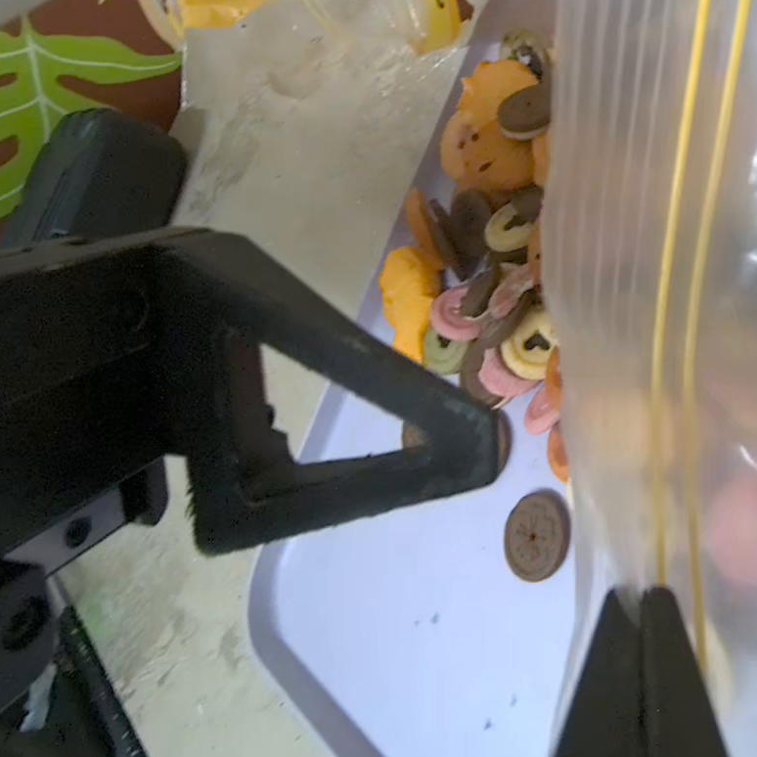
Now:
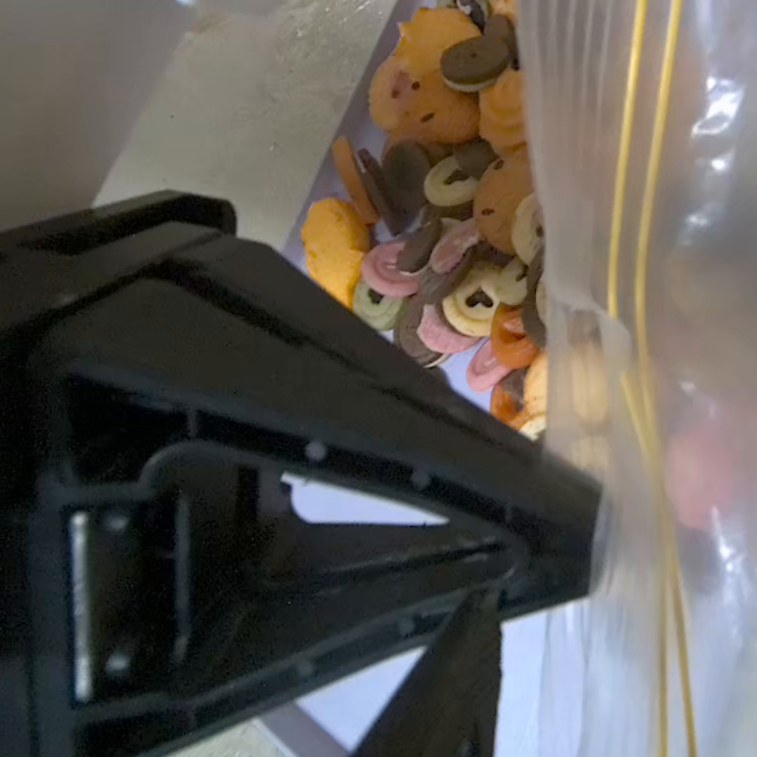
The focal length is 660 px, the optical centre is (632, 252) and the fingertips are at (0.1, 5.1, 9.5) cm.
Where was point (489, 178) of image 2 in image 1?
[541, 222]
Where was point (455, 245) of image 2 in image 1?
[512, 290]
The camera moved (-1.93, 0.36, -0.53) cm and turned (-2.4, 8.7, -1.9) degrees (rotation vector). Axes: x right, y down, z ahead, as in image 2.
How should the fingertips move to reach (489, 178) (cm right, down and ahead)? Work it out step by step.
Same point in image 1: (541, 222)
Lens distortion: small
With the camera's turn undone = (541, 222) rotated by (2.4, -8.7, 1.9) degrees = (437, 188)
Parallax in x = 437 − 489 = -52 px
Pixels from centre = 437 − 632 = -195 px
Depth = (focal length × move right − pixels from centre × move ahead) / parallax = (660 × (-1.93) − (-195) × (-0.53)) / (-52) = (-1273.8 − 103.35) / (-52) = -1377.15 / (-52) = 26.5 cm
Right of the camera ≈ -5.7 cm
Down from the camera ≈ -2.7 cm
Offset = (right, down, depth) − fingertips = (-5.7, -2.7, 26.5) − (0.1, 5.1, 9.5) = (-5.8, -7.8, 17.0) cm
Between the fingers? no
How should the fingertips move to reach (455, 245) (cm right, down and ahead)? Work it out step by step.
Same point in image 1: (512, 290)
Lens distortion: small
With the camera's turn undone = (512, 290) rotated by (2.4, -8.7, 1.9) degrees = (404, 257)
Parallax in x = 404 − 455 = -51 px
Pixels from centre = 404 − 632 = -228 px
Depth = (focal length × move right − pixels from centre × move ahead) / parallax = (660 × (-1.93) − (-228) × (-0.53)) / (-51) = (-1273.8 − 120.84) / (-51) = -1394.64 / (-51) = 27.3 cm
Right of the camera = (x − centre x) × depth / focal length = (455 − 632) × 27.3 / 660 = -7.3 cm
Down from the camera = (y − centre y) × depth / focal length = (245 − 252) × 27.3 / 660 = -0.3 cm
Offset = (right, down, depth) − fingertips = (-7.3, -0.3, 27.3) − (0.1, 5.1, 9.5) = (-7.4, -5.4, 17.8) cm
Between the fingers? no
